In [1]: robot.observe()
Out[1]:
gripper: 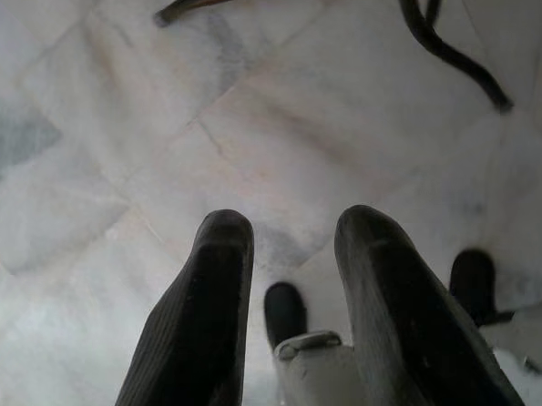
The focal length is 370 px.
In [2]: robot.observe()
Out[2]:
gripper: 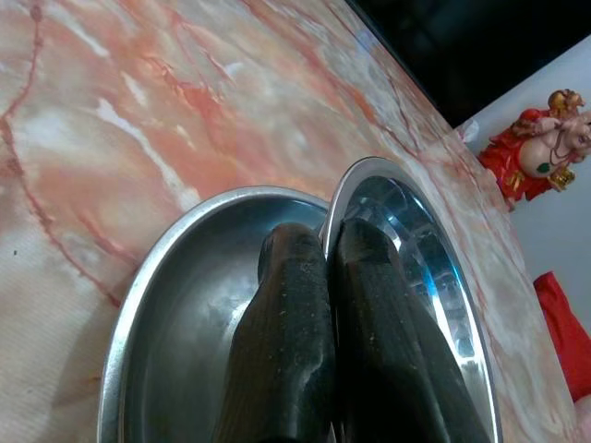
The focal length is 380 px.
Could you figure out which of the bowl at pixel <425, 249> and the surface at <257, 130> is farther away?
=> The surface at <257, 130>
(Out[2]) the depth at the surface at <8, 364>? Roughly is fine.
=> Approx. 11 centimetres
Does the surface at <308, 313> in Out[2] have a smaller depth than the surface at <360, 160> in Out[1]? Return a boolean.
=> True
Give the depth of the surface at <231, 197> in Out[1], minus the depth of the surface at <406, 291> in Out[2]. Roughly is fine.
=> 58 centimetres
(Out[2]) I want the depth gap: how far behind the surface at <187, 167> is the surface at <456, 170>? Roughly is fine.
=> Approx. 42 centimetres
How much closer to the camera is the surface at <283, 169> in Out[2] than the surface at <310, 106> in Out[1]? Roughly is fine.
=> 39 centimetres
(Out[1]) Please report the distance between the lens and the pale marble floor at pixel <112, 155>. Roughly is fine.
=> Approx. 66 centimetres
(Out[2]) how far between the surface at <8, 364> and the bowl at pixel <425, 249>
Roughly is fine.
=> Approx. 17 centimetres
